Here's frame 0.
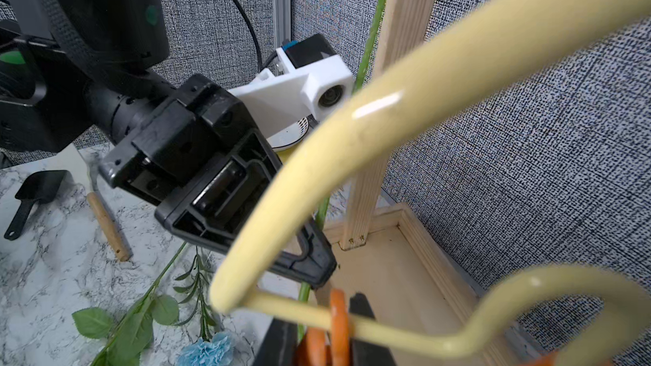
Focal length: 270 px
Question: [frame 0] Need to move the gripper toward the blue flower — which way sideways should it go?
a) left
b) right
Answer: a

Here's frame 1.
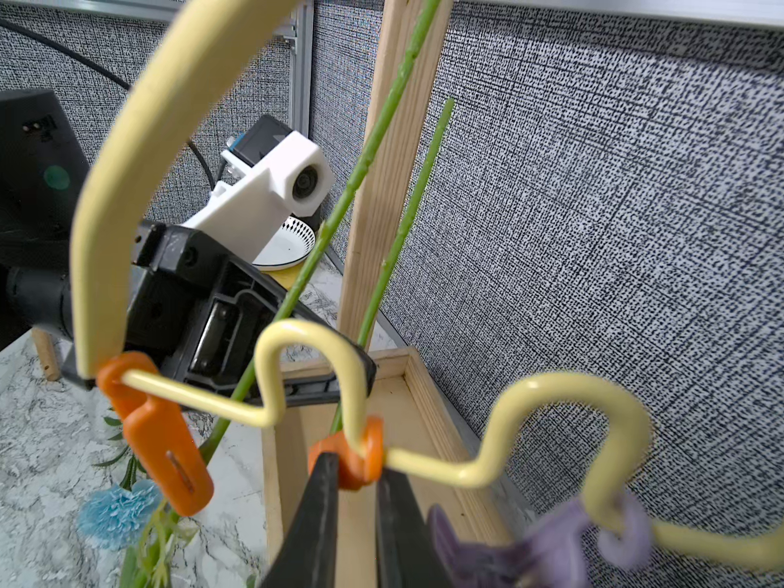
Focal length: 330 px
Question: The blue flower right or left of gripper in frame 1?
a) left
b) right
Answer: a

